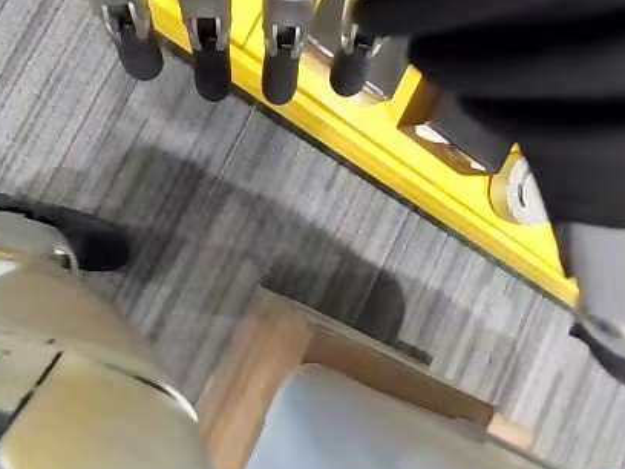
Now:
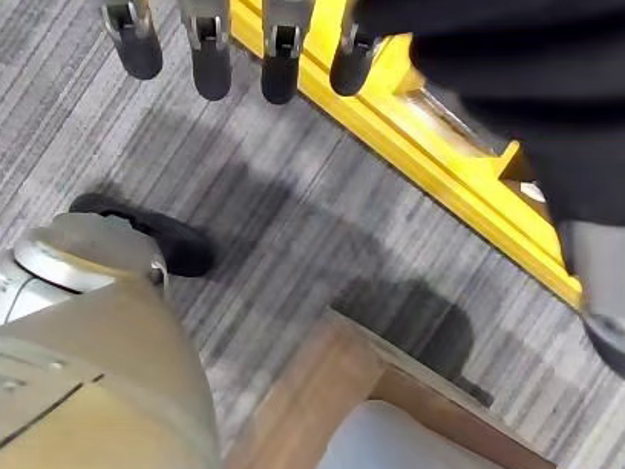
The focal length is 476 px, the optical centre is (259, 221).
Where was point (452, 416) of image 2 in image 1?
[387, 372]
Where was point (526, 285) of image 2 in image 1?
[447, 243]
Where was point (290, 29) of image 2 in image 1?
on the gripper
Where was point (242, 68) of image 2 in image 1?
hidden
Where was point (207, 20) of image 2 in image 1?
on the gripper
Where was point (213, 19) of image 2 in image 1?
on the gripper
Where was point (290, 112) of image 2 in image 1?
[193, 88]
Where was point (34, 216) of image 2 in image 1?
out of view
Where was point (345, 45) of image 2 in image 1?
on the gripper
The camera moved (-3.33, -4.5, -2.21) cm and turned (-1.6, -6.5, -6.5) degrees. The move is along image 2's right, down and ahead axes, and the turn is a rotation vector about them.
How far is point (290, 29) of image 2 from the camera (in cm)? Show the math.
In image 1: it moves with the camera, so can't triangulate
Depth by eye ~ 15.0 cm
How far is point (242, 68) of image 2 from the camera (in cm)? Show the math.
In image 1: hidden, so can't triangulate
Depth by eye ~ 58.4 cm
